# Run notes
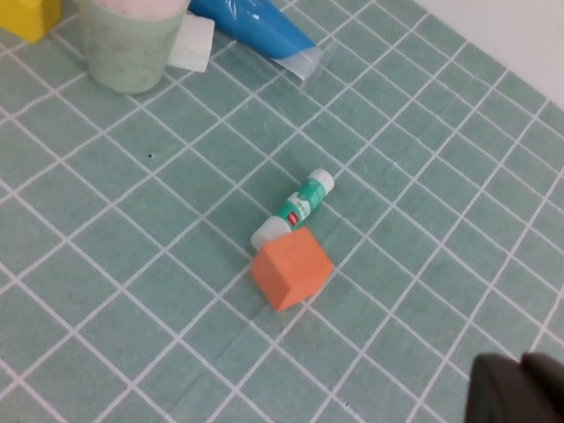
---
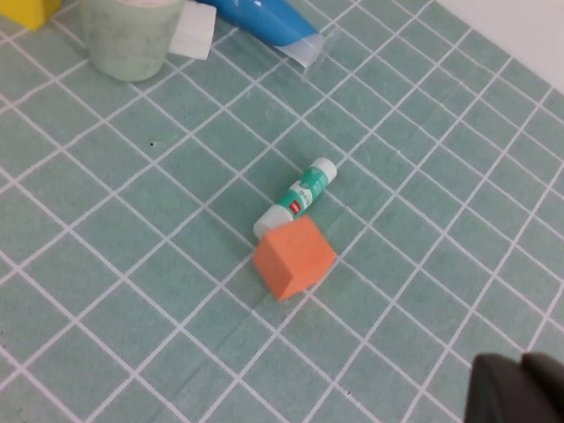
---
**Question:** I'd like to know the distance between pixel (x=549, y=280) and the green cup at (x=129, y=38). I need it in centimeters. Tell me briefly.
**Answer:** Estimated: 37.3 centimetres.

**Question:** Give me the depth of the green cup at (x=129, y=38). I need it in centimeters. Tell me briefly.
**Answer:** I'd estimate 44.4 centimetres.

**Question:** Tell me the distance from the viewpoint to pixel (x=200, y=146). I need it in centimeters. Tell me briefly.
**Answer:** I'd say 47.9 centimetres.

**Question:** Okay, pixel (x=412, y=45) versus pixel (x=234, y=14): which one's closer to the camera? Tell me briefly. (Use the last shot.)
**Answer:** Pixel (x=234, y=14), I think.

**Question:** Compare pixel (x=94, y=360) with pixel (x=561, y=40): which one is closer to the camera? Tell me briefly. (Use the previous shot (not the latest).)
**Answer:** Pixel (x=94, y=360) is nearer the lens.

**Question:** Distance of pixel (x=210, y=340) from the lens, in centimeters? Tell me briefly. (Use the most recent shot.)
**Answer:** About 40.1 centimetres from the camera.

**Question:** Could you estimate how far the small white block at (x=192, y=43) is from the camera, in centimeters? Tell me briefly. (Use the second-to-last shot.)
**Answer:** Roughly 51.1 centimetres from the viewpoint.

